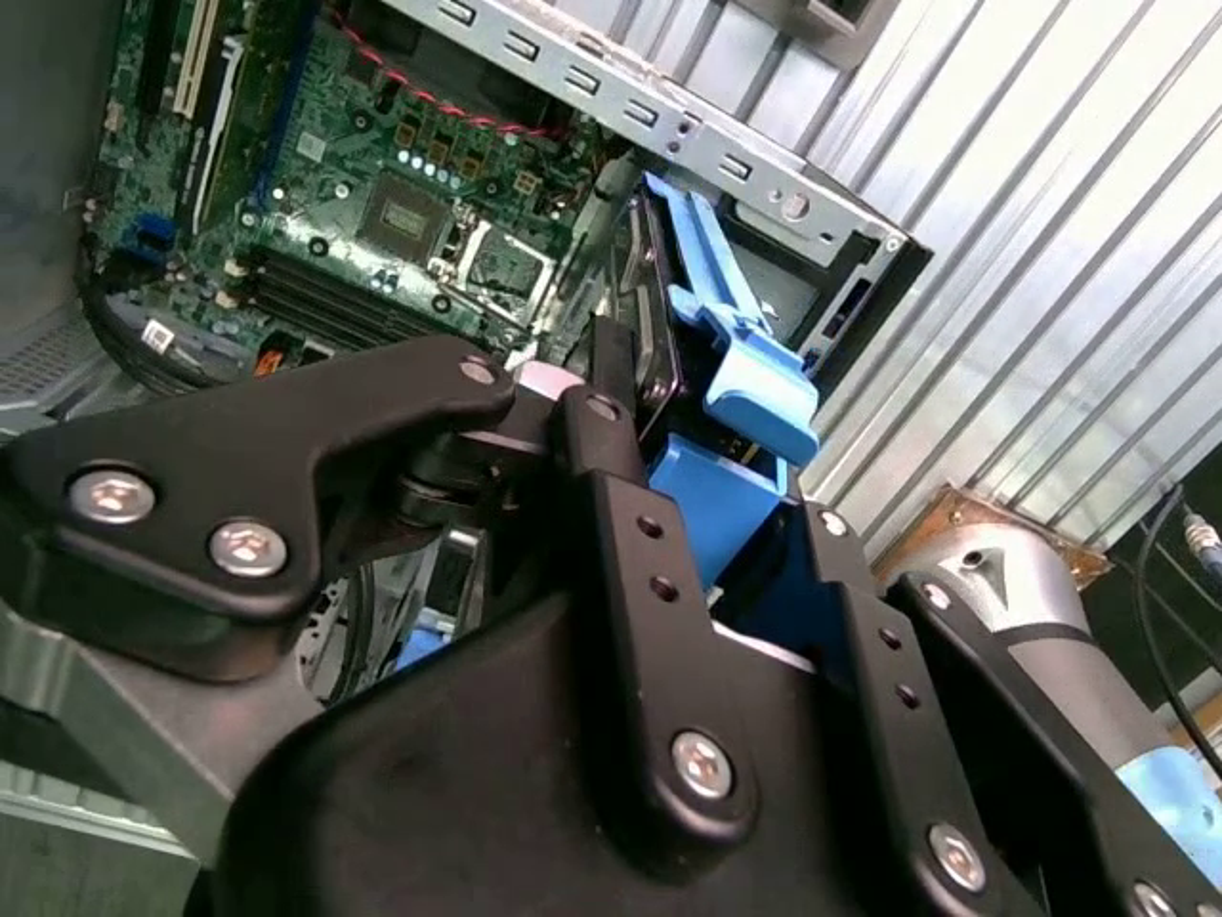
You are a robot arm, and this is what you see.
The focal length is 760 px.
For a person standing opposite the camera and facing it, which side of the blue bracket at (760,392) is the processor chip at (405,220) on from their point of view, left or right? right
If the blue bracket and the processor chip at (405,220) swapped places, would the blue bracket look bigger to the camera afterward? no
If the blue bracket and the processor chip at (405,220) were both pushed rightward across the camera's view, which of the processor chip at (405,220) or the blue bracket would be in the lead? the blue bracket
